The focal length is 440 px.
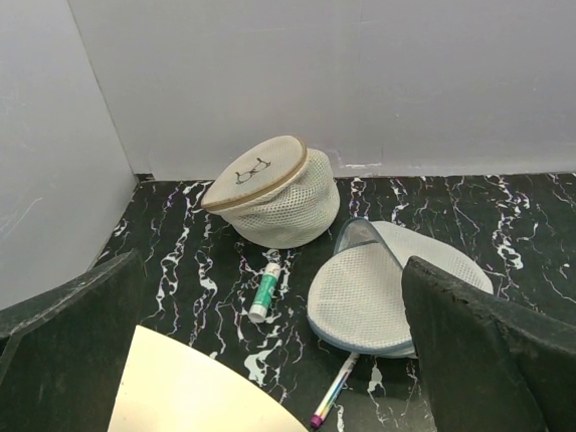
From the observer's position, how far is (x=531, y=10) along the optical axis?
568mm

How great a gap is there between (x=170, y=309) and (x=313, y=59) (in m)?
0.403

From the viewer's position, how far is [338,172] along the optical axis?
0.733 m

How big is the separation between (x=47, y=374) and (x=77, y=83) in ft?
2.106

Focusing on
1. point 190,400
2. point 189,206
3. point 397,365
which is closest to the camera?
point 190,400

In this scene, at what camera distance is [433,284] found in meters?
0.120

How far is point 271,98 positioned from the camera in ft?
2.228

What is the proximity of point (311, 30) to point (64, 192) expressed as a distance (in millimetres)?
415

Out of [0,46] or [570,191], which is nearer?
[0,46]

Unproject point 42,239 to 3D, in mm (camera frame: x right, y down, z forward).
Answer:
(-320, 31, 556)

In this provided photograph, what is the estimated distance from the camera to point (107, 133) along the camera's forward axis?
70.7 centimetres

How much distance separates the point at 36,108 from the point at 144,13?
8.02 inches

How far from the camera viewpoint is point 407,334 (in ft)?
1.391

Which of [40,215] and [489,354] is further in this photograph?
[40,215]

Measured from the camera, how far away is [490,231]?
23.33 inches

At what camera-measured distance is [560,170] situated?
68.3 centimetres

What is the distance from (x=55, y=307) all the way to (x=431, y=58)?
2.076 ft

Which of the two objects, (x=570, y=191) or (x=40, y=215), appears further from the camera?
(x=570, y=191)

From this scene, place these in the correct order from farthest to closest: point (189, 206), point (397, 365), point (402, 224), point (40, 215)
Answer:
point (189, 206)
point (402, 224)
point (40, 215)
point (397, 365)

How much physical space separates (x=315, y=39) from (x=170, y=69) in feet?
0.742

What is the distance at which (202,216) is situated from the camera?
2.205ft

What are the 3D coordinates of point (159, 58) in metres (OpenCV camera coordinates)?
(-0.196, -0.240, 0.653)

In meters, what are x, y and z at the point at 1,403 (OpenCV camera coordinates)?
(-0.049, 0.032, 0.073)
